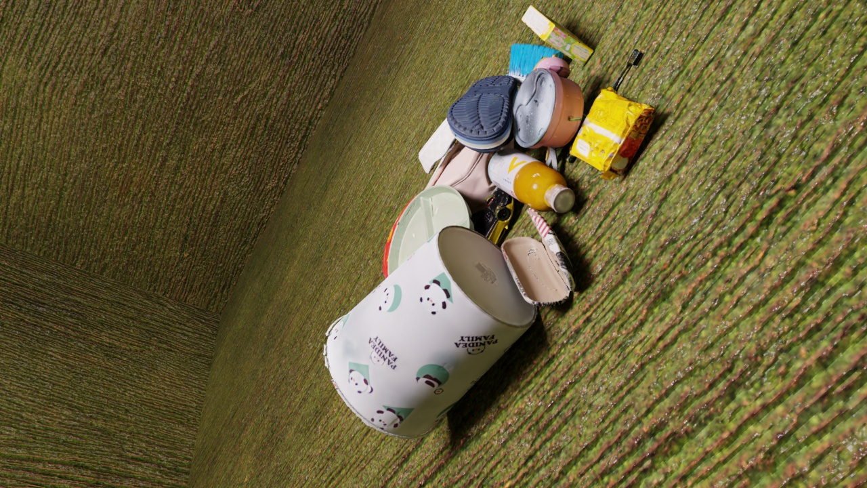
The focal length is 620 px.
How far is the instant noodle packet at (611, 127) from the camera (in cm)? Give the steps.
Edge pixels: (643, 103), (602, 178)
Actual size ≈ 11.7 cm
Apparent size = √((643 - 602)² + (178 - 103)²) = 85 px
Distance from the camera = focal length · actual size / apparent size = 620 · 11.7 / 85 = 85.3 cm
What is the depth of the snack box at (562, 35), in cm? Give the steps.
Edge pixels: (524, 14), (588, 59)
Actual size ≈ 13.4 cm
Apparent size = √((588 - 524)² + (59 - 14)²) = 78 px
Distance from the camera = focal length · actual size / apparent size = 620 · 13.4 / 78 = 106.5 cm
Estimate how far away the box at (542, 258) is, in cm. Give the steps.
Edge pixels: (526, 210), (569, 297)
Actual size ≈ 13.5 cm
Apparent size = √((569 - 526)² + (297 - 210)²) = 97 px
Distance from the camera = focal length · actual size / apparent size = 620 · 13.5 / 97 = 86.3 cm
